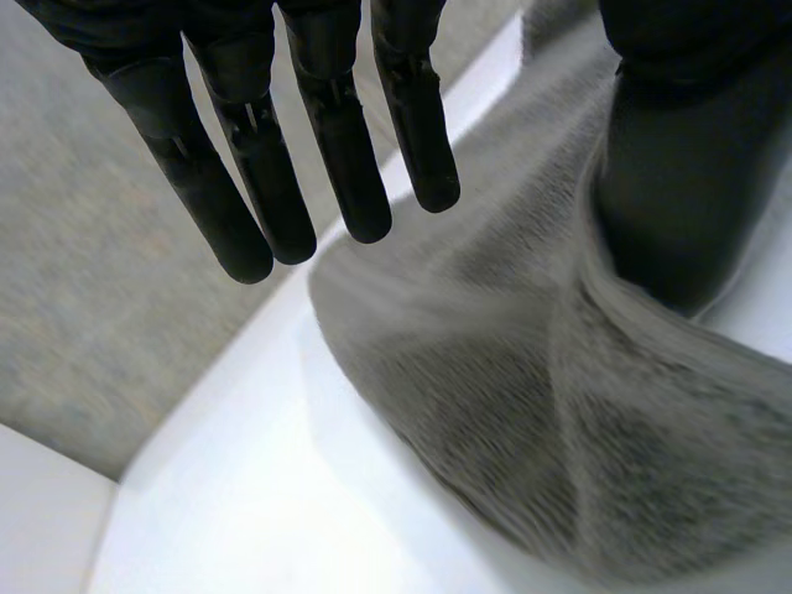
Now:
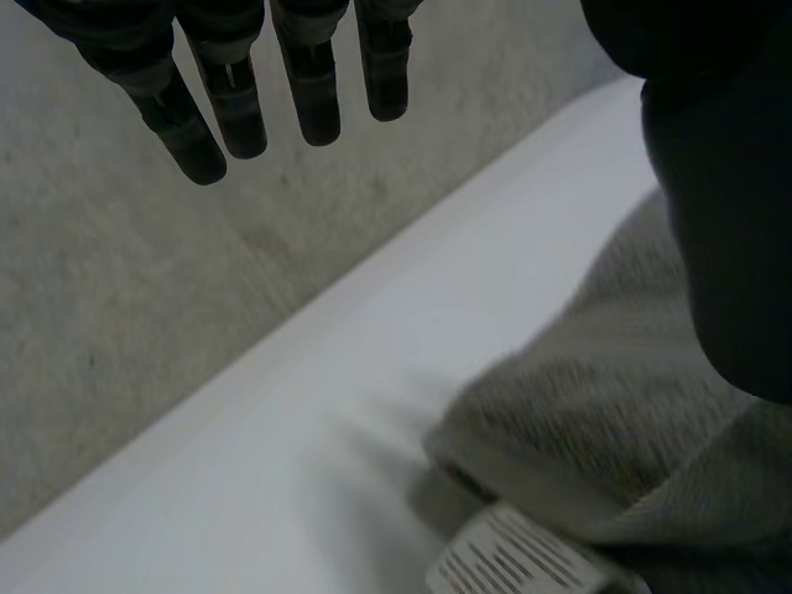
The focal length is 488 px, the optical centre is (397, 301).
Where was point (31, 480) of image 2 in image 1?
[219, 315]
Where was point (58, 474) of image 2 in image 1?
[238, 309]
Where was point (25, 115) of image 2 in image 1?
out of view
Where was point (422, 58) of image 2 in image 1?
out of view
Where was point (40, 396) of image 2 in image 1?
[207, 243]
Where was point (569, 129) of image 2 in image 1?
out of view
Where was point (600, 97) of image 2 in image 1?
out of view
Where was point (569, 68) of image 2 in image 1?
out of view
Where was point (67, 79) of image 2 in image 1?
out of view
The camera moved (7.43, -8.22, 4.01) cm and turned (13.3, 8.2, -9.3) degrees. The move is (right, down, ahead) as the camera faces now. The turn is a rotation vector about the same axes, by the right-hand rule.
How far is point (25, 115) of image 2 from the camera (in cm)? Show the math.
In image 1: out of view, so can't triangulate
Depth ≈ 50.1 cm
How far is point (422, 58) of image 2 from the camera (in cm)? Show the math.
In image 1: out of view, so can't triangulate
Depth ≈ 72.3 cm
